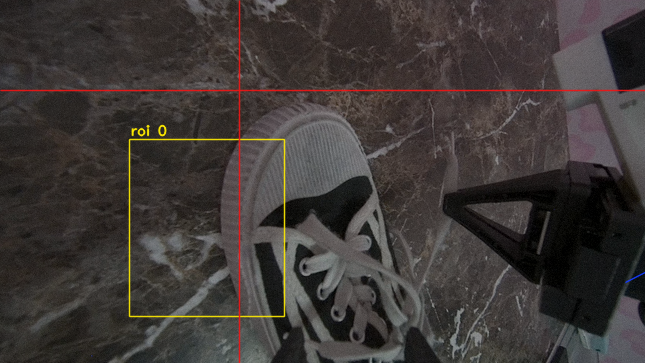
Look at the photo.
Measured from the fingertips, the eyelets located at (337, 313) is 4.8 centimeters away.
